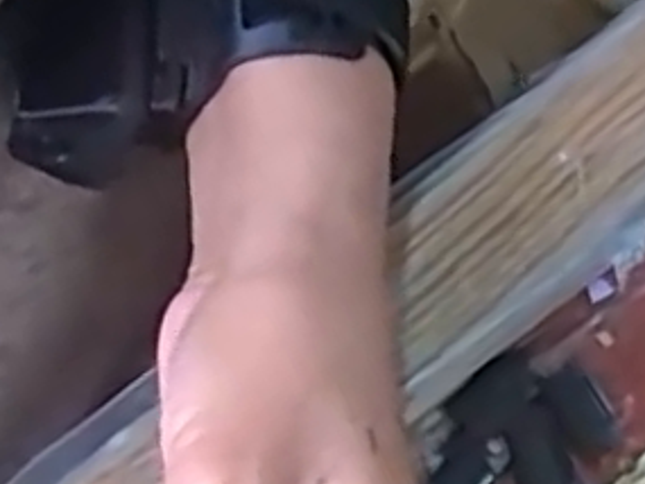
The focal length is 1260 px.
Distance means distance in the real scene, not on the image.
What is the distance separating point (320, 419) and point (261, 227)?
0.142 ft

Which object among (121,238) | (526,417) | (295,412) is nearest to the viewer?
(295,412)

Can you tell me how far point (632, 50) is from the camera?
0.342 m

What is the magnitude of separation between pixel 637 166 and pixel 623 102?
0.062 feet

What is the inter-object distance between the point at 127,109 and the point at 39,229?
61 millimetres

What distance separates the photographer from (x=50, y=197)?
0.331 meters

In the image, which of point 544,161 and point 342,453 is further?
point 544,161

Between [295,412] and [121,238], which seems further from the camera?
[121,238]

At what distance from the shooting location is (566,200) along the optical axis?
0.325m

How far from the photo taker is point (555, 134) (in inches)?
13.11

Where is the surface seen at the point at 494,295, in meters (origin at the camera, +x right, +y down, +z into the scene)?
(0.043, 0.013, 0.319)

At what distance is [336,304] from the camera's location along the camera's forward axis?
0.249m

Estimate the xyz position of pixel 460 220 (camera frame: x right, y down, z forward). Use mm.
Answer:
(36, -6, 330)

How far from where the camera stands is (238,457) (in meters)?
0.232

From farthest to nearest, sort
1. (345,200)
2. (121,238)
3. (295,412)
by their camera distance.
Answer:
(121,238) > (345,200) > (295,412)

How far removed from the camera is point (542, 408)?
0.319 metres

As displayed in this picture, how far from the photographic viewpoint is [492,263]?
12.68 inches

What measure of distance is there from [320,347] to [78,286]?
124mm

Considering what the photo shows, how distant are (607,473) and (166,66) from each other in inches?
5.82

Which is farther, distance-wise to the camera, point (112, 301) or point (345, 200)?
point (112, 301)

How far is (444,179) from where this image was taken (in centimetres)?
33.6

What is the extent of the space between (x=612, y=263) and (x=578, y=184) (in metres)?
0.023

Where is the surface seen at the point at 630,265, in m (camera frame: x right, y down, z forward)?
(0.082, 0.006, 0.334)
